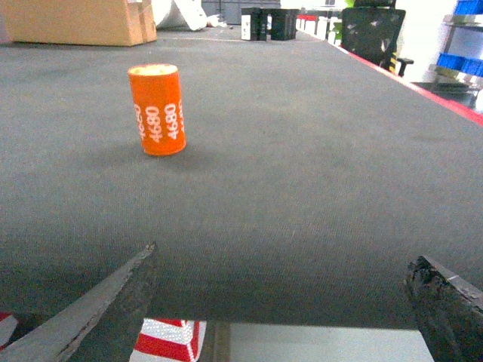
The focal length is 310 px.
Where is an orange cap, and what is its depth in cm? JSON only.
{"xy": [155, 82], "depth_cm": 27.3}
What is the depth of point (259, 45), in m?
1.199
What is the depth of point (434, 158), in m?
0.324
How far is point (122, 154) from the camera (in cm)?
31.6
